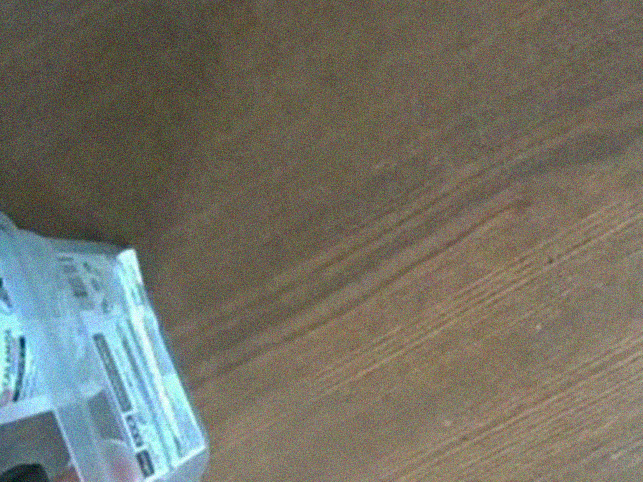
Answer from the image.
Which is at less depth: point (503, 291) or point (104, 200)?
Of point (503, 291) and point (104, 200), the lower depth value goes to point (503, 291).
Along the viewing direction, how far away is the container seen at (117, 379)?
The photo places the container seen at (117, 379) at a depth of 31.8 cm.
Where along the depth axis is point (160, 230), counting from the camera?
Point (160, 230) has a depth from the camera of 38.1 cm.
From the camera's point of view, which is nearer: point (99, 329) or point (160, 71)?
When point (99, 329) and point (160, 71) are compared by distance to the camera, the closer is point (99, 329).
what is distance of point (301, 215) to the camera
Point (301, 215) sits 36.1 cm from the camera.
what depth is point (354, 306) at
From the viewpoint of this photo, point (354, 306) is 35.4 cm away.
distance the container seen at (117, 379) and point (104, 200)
The actual distance between the container seen at (117, 379) and point (104, 200) is close to 10.1 cm.
